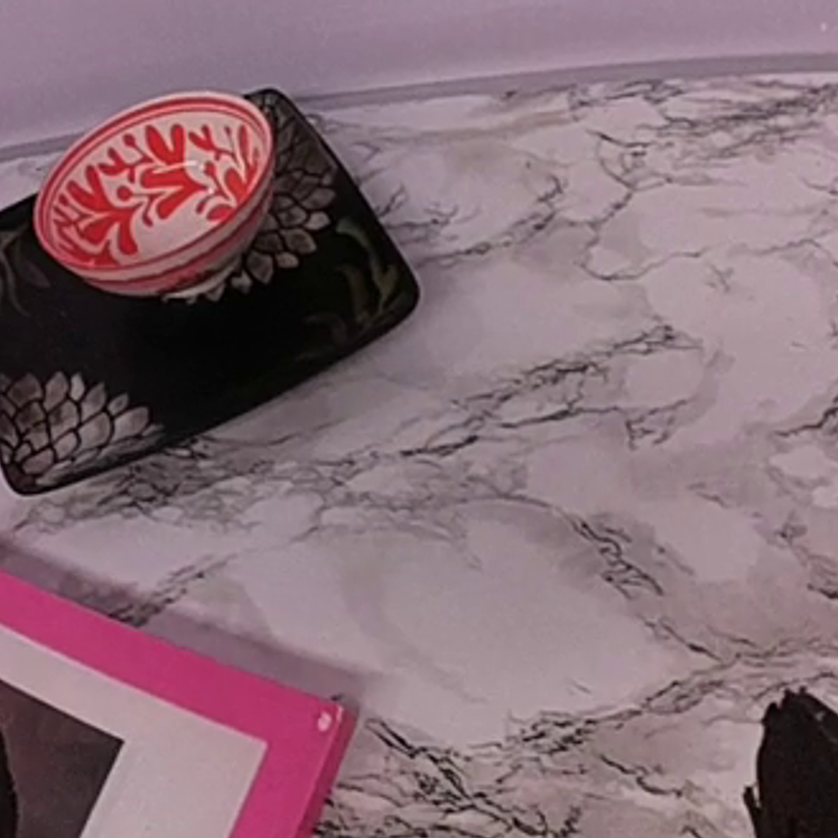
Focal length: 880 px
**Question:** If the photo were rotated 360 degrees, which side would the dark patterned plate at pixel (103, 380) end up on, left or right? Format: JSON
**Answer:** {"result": "left"}

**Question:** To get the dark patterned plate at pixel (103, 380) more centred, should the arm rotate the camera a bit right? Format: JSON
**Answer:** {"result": "no"}

